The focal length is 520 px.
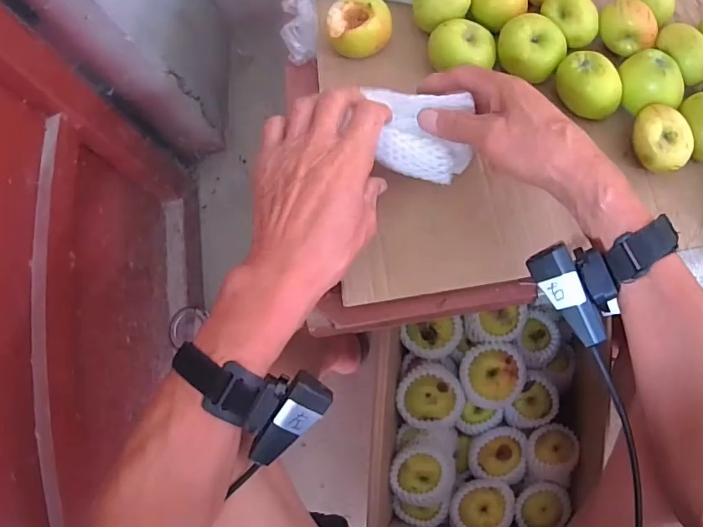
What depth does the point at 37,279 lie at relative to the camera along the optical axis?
521 millimetres

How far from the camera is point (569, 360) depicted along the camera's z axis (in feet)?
2.260

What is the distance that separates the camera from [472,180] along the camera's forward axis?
0.431 meters

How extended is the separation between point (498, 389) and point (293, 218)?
0.406 m

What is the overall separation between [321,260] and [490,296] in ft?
0.572

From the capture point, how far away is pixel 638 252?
281mm

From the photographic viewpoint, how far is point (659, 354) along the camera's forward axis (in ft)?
0.889

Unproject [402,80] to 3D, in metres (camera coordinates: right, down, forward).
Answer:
(0.047, -0.178, 0.477)

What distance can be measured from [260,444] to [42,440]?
317 millimetres

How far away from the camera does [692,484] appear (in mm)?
244

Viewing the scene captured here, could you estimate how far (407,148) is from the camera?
1.258ft

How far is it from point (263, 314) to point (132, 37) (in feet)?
1.945

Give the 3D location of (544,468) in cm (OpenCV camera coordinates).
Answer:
(24.9, 26.2, 59.2)

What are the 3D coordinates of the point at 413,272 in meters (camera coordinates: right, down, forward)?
(0.051, 0.007, 0.422)

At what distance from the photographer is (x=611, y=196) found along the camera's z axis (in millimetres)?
291

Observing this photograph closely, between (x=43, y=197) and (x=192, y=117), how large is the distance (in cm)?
36.8

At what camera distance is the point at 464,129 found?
357 mm
